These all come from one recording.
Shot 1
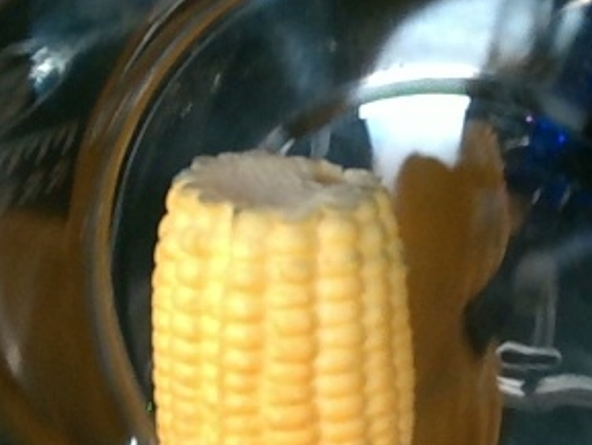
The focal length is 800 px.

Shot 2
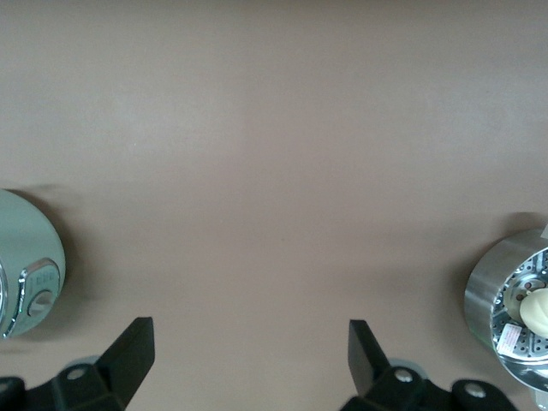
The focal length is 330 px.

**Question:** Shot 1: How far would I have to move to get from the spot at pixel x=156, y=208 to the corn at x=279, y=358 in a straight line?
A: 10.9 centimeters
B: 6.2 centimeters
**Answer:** A

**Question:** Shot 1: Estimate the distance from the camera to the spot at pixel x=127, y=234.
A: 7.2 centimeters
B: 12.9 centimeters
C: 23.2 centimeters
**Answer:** C

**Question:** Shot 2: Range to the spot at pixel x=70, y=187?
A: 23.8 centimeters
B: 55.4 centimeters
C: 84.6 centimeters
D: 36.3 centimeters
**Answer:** B

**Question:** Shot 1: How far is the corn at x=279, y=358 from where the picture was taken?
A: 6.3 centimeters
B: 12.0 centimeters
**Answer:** B

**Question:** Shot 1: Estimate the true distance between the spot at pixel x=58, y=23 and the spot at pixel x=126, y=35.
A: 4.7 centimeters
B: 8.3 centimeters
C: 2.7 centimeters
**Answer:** C

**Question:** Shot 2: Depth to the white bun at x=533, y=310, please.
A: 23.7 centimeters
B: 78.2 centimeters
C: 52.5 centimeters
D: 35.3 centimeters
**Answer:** C

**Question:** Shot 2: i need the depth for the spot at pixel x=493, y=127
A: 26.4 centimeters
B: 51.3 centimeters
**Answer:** B

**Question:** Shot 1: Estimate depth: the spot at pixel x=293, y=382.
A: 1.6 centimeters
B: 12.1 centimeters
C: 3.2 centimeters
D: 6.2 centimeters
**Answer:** B

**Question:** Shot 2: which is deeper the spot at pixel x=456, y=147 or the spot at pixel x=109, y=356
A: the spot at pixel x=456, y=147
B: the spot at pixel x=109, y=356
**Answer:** A

